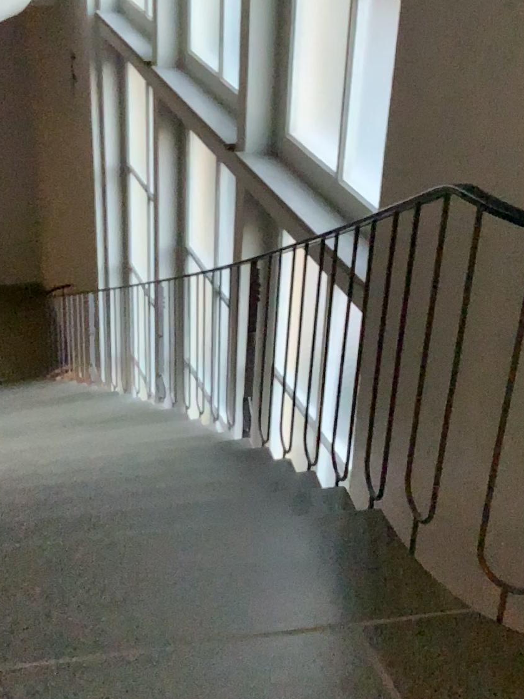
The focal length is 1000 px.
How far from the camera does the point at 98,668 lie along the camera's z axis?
6.63 ft

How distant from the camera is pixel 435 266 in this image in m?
2.32

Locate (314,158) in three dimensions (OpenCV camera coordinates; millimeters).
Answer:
(246, -904, 4692)

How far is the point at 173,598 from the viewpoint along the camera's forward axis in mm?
2202

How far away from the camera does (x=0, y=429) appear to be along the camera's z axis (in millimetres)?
4670

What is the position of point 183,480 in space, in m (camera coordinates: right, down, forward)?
(-0.24, 0.40, 3.12)

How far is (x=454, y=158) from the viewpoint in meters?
2.84

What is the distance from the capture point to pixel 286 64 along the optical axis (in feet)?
15.3

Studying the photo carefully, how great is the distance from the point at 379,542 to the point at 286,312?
60.6 inches

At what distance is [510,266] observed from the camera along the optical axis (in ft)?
8.72

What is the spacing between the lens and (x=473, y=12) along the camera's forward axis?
2662mm

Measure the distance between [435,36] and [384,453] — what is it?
1.22 metres

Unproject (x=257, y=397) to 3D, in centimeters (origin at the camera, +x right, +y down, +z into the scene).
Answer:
(-2, 19, 399)

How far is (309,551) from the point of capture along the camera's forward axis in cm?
235
